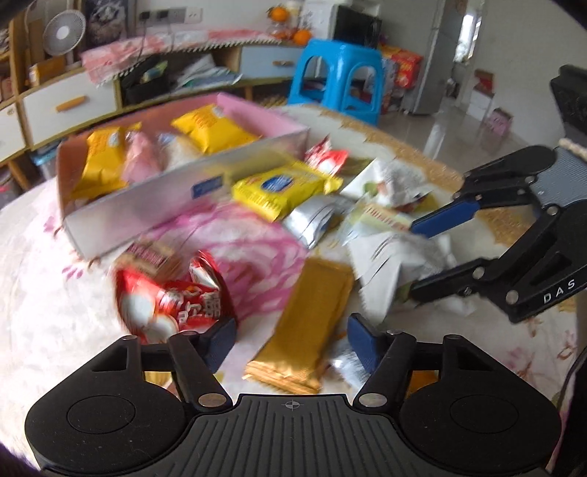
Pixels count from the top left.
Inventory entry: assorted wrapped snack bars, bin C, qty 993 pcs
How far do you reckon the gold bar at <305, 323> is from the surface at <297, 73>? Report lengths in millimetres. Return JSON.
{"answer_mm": 1311}

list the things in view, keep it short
Black gripper fingers, wrapped snack packets, an open box, a floral tablecloth, a blue stool, white drawers and orange round items.

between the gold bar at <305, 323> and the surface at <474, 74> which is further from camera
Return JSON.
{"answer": "surface at <474, 74>"}

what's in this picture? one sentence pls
A wrist or gripper camera view of black gripper fingers over a table with a floral cloth, scattered wrapped snacks and an open box holding more packets.

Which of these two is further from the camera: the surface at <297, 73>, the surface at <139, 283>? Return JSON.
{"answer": "surface at <297, 73>"}

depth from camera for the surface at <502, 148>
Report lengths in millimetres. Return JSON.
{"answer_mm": 1954}

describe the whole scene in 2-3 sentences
Black gripper parts reach in from the bottom and right over a table with a pink and white floral cloth. Wrapped items in gold, red, yellow, silver and white are spread on it, and an open box at the back left holds more. Behind the table there's a blue plastic stool on the floor, white drawers and a cluttered counter with some orange round items.

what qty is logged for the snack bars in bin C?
The logged quantity is 993 pcs.

